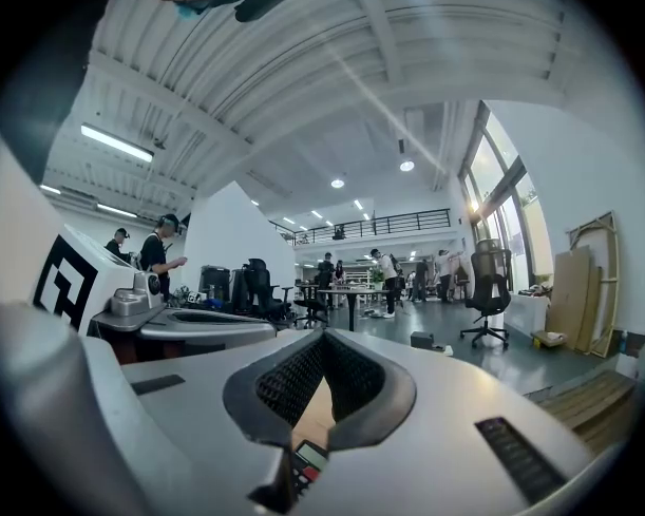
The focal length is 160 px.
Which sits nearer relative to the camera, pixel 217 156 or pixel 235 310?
pixel 217 156

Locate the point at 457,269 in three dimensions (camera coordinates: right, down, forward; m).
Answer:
(3.990, 0.380, 3.824)

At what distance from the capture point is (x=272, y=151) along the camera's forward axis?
1.694 m

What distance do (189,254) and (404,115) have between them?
20.159 feet

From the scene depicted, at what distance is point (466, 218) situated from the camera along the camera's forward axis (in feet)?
13.120

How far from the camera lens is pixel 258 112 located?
4.336 feet

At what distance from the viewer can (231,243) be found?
3.530 metres

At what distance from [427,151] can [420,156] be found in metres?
0.332

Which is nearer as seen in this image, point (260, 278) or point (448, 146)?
point (260, 278)

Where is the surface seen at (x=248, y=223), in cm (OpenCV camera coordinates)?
(-203.7, -94.6, 409.6)

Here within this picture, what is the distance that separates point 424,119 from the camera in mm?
3021

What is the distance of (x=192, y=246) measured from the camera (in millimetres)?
2611

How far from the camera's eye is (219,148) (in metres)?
1.754

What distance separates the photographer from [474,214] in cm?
358.1

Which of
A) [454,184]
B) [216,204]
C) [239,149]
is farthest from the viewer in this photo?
[454,184]

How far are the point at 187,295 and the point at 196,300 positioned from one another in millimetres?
106

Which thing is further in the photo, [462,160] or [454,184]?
[454,184]

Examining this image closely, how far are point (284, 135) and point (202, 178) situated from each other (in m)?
2.065

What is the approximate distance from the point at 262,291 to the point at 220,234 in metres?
2.055

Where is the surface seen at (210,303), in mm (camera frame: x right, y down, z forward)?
(-1199, 493, 1485)

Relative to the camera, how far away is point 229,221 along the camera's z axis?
3.468m

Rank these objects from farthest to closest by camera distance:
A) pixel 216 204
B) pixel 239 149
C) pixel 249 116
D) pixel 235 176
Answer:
1. pixel 216 204
2. pixel 235 176
3. pixel 239 149
4. pixel 249 116

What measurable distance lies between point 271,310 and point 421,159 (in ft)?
21.693
